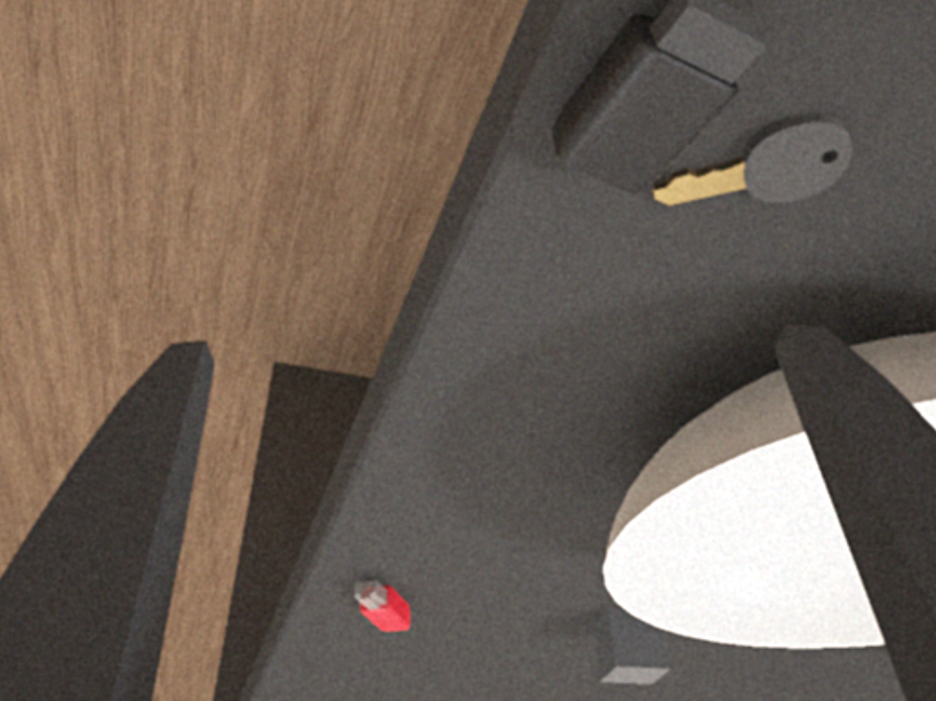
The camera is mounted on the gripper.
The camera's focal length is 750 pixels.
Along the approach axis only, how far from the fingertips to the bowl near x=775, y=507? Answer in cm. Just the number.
6.3
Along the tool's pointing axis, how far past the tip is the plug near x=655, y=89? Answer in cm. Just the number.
5.6
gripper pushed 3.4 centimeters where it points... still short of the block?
yes
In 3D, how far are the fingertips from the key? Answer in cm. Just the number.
10.0
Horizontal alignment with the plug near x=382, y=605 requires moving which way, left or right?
left
